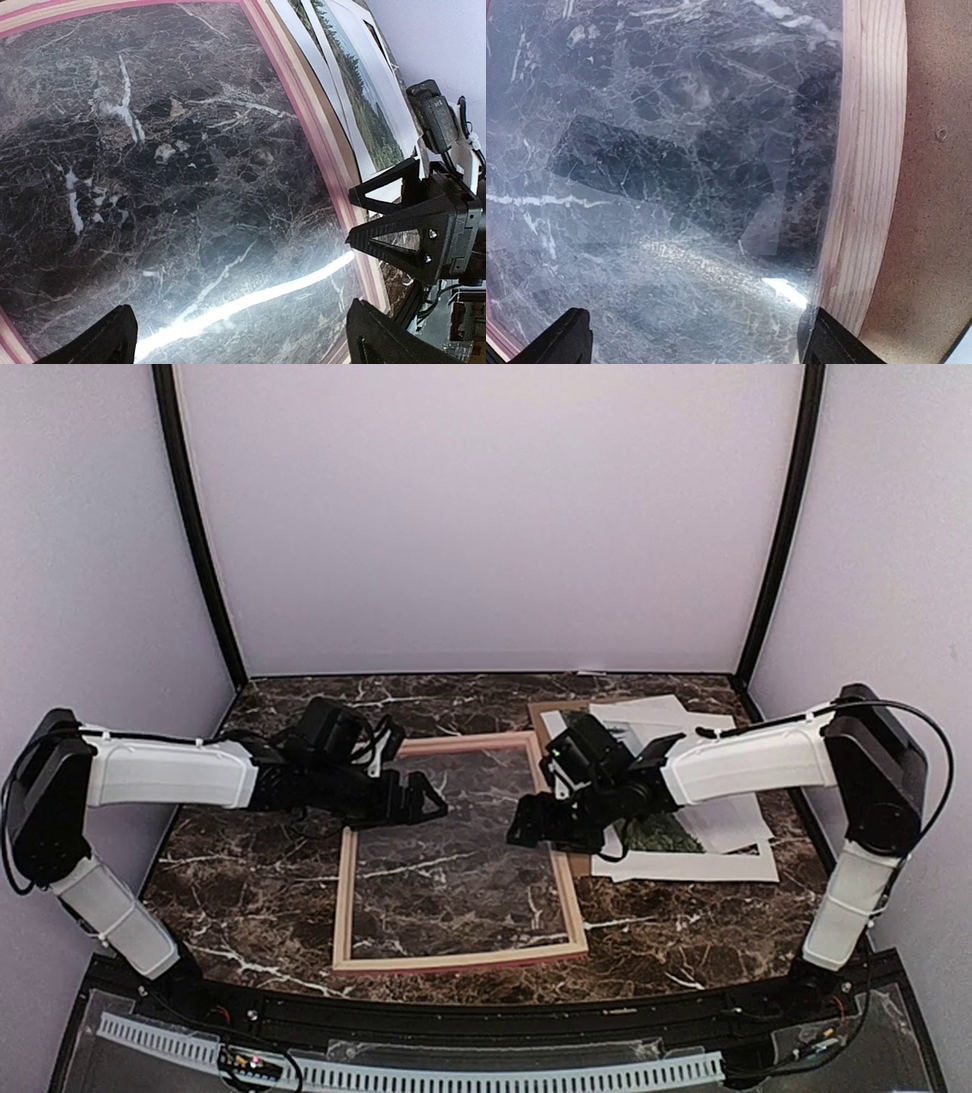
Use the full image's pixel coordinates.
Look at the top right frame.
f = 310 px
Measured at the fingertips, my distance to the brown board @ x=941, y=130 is 4.1 inches.
